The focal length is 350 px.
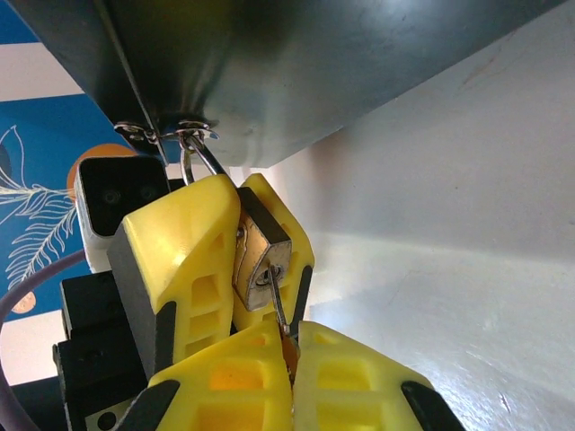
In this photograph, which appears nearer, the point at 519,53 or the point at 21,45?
the point at 519,53

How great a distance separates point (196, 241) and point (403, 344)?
0.15 m

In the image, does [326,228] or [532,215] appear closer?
[532,215]

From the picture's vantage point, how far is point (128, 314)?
0.388 feet

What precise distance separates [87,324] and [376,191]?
14.7 cm

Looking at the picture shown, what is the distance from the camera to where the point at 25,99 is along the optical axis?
0.69m

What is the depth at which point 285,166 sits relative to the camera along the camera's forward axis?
347 millimetres

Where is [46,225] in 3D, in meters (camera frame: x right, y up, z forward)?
(-0.470, -0.020, 0.686)

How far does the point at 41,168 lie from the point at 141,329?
737 millimetres

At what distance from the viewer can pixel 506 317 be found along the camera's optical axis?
12.1 cm

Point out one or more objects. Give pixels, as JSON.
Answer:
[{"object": "key", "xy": [278, 312]}]

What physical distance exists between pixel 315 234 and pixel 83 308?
0.19m

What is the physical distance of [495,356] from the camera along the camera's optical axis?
0.424ft

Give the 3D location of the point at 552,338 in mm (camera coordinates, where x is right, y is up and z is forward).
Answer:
(81, -38, 106)

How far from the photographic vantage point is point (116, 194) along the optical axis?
172 millimetres

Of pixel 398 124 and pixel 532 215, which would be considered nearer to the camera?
pixel 532 215

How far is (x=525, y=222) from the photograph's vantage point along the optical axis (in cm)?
10.8

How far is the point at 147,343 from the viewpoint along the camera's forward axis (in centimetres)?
10.5
